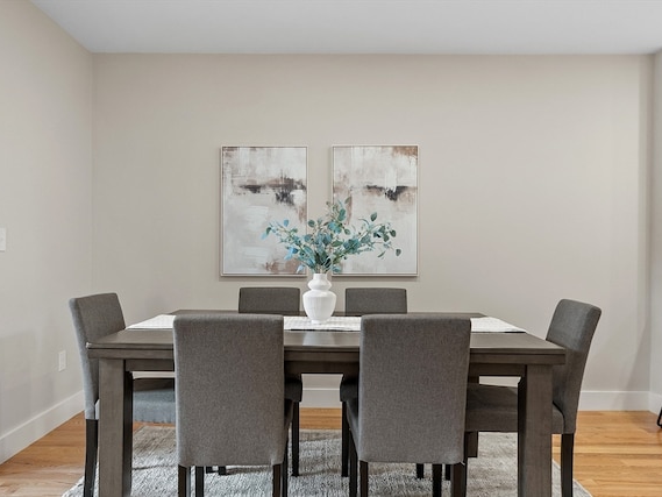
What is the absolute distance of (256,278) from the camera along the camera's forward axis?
13.8ft

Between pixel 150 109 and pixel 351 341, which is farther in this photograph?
pixel 150 109

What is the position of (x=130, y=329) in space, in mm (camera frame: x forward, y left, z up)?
(2614, 889, -362)

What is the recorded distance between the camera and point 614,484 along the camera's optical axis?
2857 mm

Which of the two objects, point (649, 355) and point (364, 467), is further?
point (649, 355)

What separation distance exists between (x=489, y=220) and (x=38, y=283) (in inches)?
117

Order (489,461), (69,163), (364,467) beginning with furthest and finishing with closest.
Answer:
(69,163) > (489,461) > (364,467)

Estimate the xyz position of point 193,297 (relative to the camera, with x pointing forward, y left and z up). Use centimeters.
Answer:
(423, 98, -35)

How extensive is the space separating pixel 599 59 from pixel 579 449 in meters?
2.66

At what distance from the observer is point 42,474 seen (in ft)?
9.48

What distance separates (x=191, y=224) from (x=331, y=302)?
178 centimetres

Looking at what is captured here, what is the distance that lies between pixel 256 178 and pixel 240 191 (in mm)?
148

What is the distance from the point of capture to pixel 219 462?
7.00 feet

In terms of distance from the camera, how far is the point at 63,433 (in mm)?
3542

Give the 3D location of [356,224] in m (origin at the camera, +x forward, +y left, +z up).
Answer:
(4.20, -0.18, 0.17)

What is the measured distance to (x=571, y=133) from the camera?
13.9ft

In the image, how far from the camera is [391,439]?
2.15m

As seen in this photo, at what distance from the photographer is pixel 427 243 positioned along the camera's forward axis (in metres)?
4.22

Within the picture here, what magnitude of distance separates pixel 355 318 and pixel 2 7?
8.05ft

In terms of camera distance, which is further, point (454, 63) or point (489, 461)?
point (454, 63)

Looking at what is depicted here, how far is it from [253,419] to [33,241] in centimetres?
204

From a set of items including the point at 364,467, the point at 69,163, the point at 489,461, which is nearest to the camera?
the point at 364,467

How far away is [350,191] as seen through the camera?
4194 millimetres
